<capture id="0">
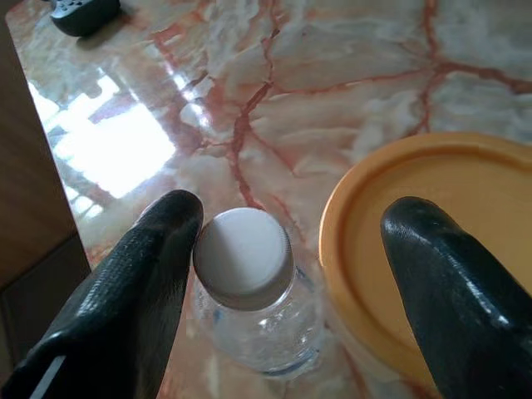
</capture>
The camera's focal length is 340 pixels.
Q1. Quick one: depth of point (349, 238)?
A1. The camera is 172 millimetres from point (349, 238).

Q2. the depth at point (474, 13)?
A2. The camera is 307 millimetres from point (474, 13).

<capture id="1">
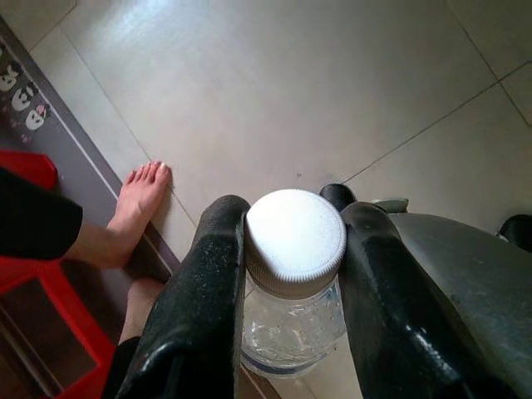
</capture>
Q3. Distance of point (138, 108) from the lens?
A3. About 678 millimetres from the camera.

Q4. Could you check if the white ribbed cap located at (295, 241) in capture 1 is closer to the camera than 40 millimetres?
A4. No.

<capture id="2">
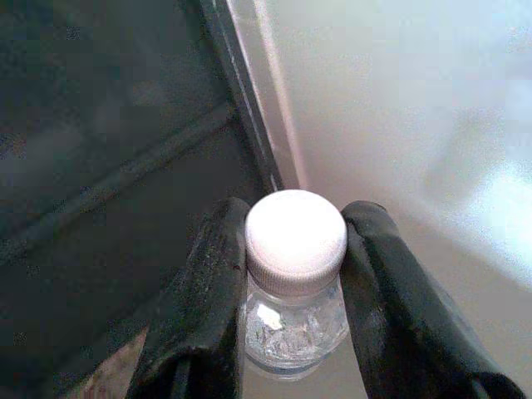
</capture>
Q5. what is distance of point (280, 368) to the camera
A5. It's about 111 millimetres away.

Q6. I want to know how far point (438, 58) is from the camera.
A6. Depth: 341 millimetres.

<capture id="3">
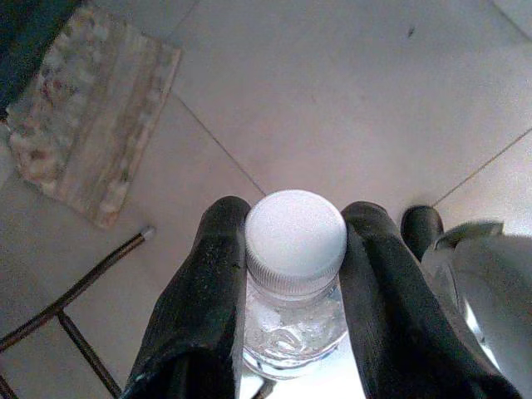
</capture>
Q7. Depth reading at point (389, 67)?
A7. About 589 millimetres.

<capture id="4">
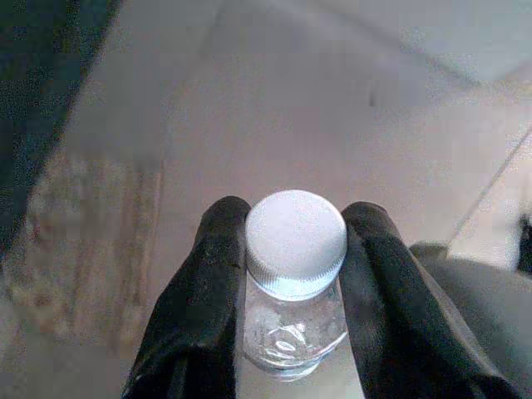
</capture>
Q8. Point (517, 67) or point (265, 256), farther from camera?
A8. The farther one is point (517, 67).

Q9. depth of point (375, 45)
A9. Its depth is about 590 millimetres.

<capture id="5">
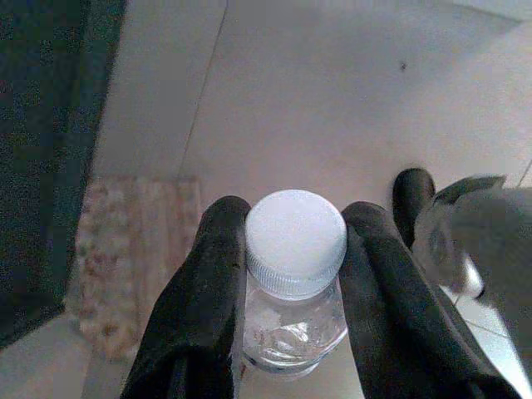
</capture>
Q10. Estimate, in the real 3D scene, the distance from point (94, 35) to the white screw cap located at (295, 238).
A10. They're about 695 millimetres apart.

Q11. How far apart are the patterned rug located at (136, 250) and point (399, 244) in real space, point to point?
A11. They're about 721 millimetres apart.

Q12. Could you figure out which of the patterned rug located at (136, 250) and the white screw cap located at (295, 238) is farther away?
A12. The patterned rug is the more distant one.

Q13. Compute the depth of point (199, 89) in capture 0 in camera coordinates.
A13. Approximately 351 millimetres.

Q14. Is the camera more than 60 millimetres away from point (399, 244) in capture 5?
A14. Yes.

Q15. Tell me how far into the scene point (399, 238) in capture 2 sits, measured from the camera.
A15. The camera is 75 millimetres from point (399, 238) in capture 2.

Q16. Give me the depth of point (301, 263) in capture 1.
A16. 80 millimetres.

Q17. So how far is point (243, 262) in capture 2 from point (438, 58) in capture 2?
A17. Around 361 millimetres.

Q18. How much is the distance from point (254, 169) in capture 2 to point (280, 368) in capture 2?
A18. Estimated: 826 millimetres.

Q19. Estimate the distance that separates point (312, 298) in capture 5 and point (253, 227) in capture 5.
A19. Close to 25 millimetres.

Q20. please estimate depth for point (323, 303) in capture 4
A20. It's roughly 95 millimetres from the lens.

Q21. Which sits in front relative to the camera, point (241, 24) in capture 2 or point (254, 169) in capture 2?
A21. That would be point (241, 24) in capture 2.

